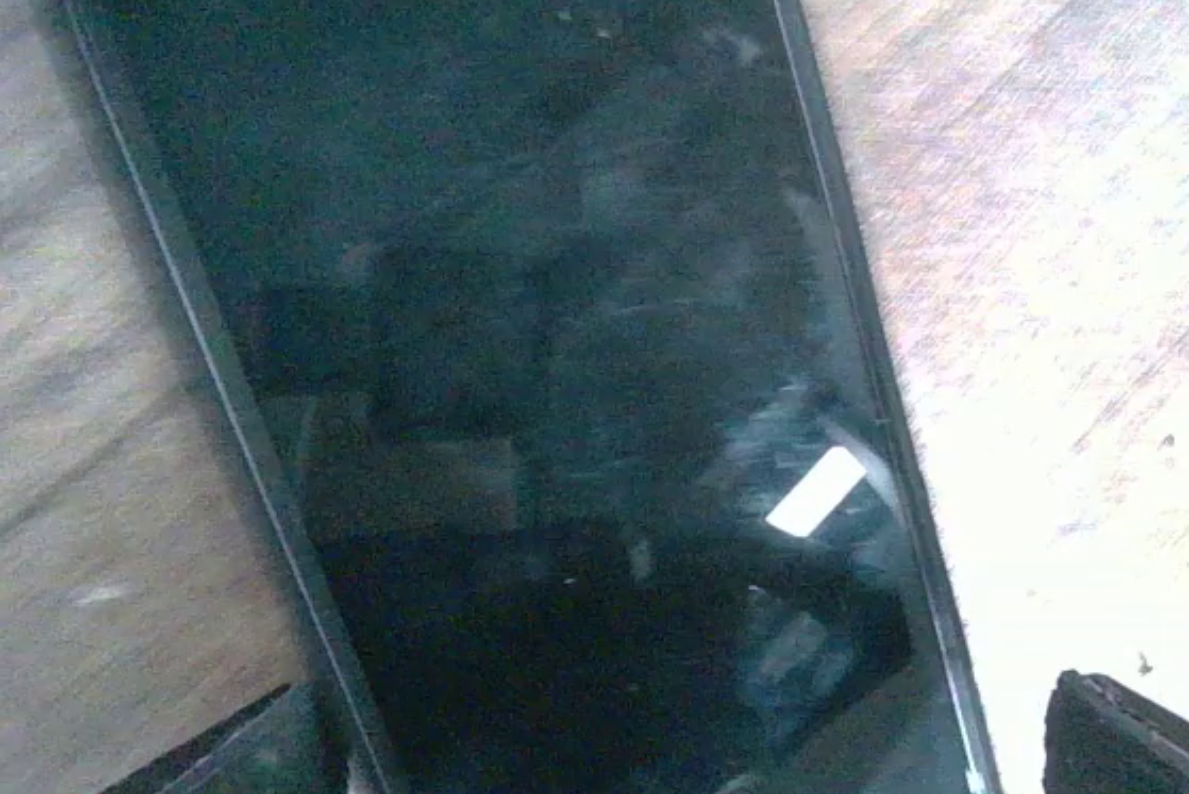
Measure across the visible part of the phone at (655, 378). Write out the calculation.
Actual span: about 8.1 cm
Endpoints: (256, 483), (877, 321)
Span in pixels = sqrt((877 - 256)^2 + (483 - 321)^2) = 642 px
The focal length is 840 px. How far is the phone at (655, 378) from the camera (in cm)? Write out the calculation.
Distance = focal length * actual span / span in pixels = 840 * 8.1 / 642 = 10.6 cm
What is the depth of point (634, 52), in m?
0.102
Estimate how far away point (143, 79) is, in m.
0.086
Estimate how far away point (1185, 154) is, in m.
0.131
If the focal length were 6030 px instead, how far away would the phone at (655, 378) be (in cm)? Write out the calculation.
Distance = focal length * actual span / span in pixels = 6030 * 8.1 / 642 = 76.1 cm
